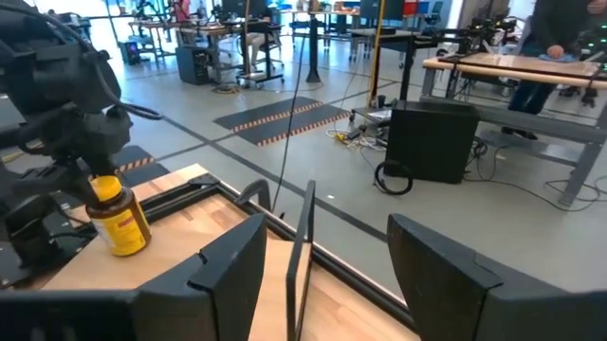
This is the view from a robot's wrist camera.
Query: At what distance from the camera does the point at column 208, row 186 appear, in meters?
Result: 0.781
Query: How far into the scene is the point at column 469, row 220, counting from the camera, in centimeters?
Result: 203.9
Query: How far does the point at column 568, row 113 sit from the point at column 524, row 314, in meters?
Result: 4.637
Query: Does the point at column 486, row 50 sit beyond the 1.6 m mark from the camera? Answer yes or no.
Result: yes
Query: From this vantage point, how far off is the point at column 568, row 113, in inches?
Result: 137.7
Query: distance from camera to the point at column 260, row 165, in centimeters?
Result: 272.9
